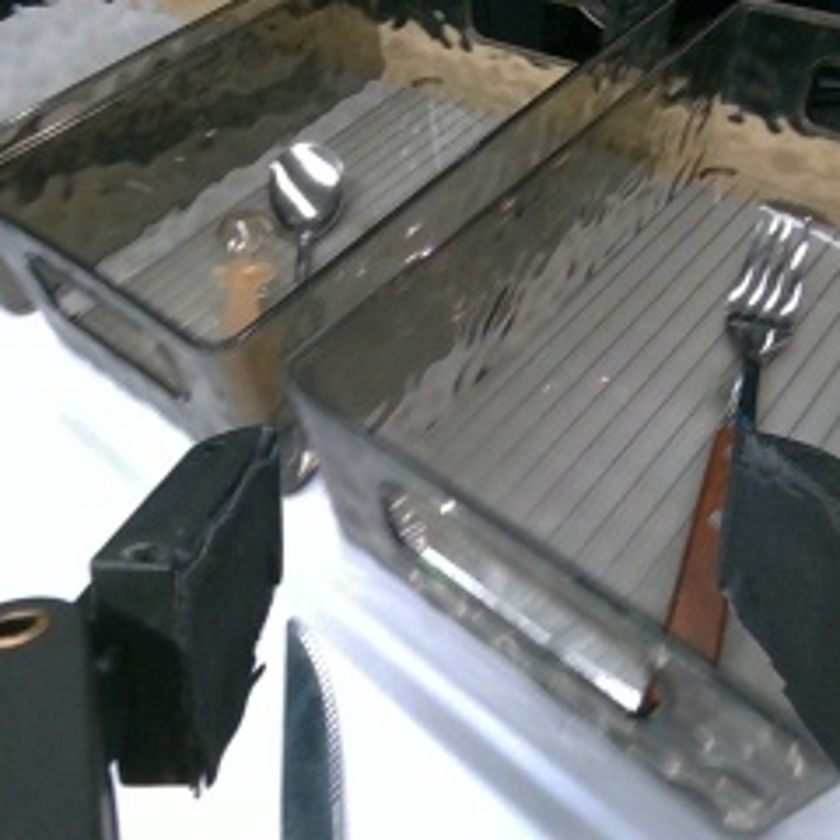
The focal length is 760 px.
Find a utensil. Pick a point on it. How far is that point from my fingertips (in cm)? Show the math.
Where the fingertips would meet: pixel (486, 464), depth ≈ 11.2 cm
Utensil: pixel (306, 187), depth ≈ 34.7 cm
Ahead = object depth - fingertip depth = 34.7 - 11.2 = 23.5 cm
Right of the fingertips ≈ -6.3 cm
Down from the fingertips ≈ -11.3 cm
Distance = √(ahead² + right² + down²) = √(23.5² + (-6.3)² + (-11.3)²) = 26.8 cm
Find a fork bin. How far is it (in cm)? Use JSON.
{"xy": [512, 390], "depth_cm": 28.4}
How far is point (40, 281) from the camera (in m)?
0.283
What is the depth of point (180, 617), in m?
0.067
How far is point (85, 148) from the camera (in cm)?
31.7
